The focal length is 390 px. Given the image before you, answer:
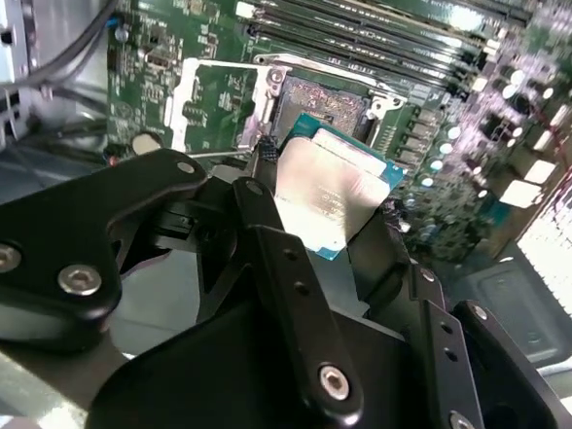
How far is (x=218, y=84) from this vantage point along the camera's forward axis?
258 mm

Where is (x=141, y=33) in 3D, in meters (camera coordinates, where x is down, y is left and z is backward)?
(-0.113, 0.090, -0.242)

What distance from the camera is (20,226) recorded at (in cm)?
6.5

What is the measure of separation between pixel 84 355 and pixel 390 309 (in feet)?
0.27

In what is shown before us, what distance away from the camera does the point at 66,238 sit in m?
0.07

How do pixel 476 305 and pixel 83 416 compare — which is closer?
pixel 83 416

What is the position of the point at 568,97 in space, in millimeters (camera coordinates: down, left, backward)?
(-76, -184, -247)

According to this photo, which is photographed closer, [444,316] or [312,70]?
[444,316]

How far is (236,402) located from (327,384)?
1.4cm

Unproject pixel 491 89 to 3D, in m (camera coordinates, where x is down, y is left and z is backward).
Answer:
(-0.083, -0.137, -0.253)

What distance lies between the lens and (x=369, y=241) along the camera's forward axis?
14.7 centimetres

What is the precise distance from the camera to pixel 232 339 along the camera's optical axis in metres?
0.07

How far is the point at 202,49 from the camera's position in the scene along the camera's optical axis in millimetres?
246

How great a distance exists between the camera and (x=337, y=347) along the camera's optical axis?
2.66 inches

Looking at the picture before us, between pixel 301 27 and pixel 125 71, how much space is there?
4.65 inches

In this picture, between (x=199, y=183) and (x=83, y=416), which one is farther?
(x=199, y=183)

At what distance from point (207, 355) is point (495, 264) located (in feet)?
0.91

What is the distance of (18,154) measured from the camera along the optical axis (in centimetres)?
27.5

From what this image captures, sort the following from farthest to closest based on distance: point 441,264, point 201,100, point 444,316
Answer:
point 441,264 → point 201,100 → point 444,316

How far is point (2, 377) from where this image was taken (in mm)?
59

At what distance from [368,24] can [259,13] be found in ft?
0.22

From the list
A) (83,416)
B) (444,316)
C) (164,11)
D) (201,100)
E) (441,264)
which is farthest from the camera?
(441,264)
